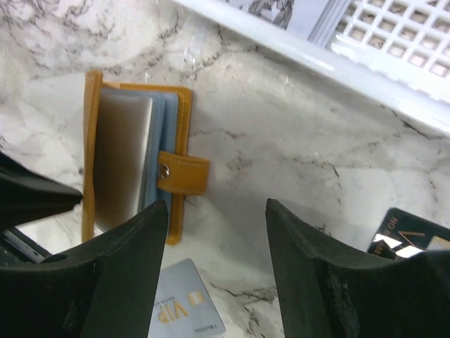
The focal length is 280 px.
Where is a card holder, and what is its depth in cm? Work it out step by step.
Location: (143, 119)
Edges: (84, 155), (208, 160)
Size in the image = √((208 - 84)² + (160 - 155)²) = 124 px
Real size ≈ 7.0 cm
Depth = focal length · real size / size in the image = 280 · 7.0 / 124 = 15.8 cm
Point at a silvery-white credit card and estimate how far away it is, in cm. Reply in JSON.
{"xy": [185, 313], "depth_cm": 19.2}
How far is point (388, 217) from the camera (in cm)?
13.5
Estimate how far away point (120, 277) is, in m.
0.080
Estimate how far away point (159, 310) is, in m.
0.201
